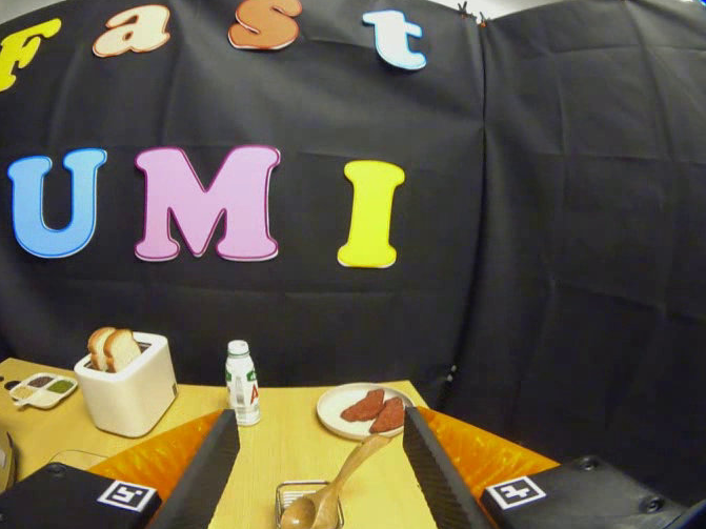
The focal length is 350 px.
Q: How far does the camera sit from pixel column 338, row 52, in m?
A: 0.800 m
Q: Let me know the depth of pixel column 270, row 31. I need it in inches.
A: 28.8 in
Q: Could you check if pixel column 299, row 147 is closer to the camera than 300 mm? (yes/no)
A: No
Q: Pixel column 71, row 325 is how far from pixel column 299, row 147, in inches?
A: 32.2 in
